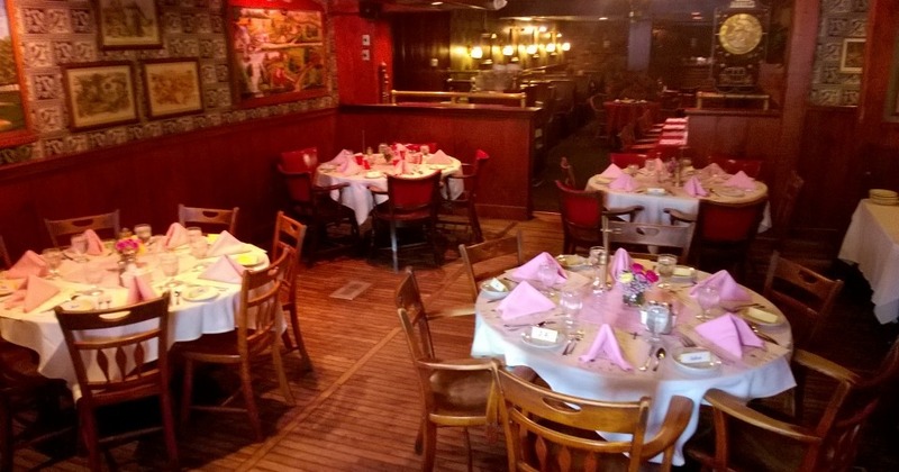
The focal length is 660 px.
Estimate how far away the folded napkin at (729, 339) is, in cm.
274.2
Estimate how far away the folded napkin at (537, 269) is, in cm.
346.1
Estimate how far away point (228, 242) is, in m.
4.082
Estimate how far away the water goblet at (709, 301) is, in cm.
314.5
